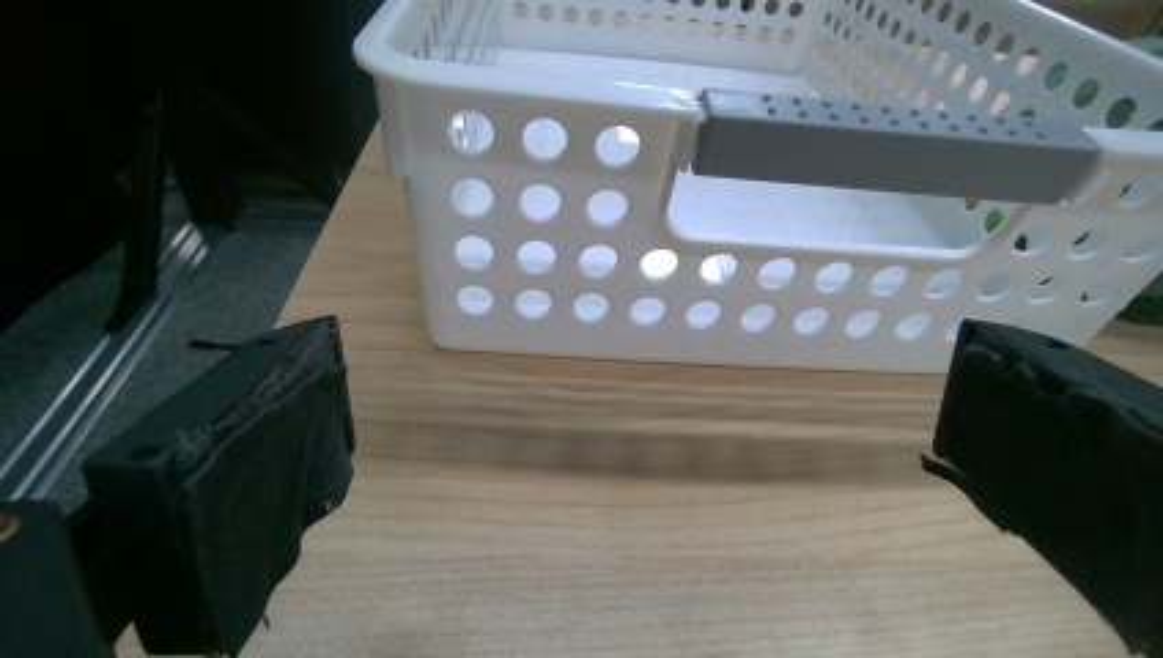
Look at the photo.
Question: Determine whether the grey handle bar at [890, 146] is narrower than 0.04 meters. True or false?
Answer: True

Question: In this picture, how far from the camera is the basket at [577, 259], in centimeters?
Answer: 14.9 centimeters

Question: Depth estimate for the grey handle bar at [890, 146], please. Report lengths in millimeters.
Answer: 114 millimeters

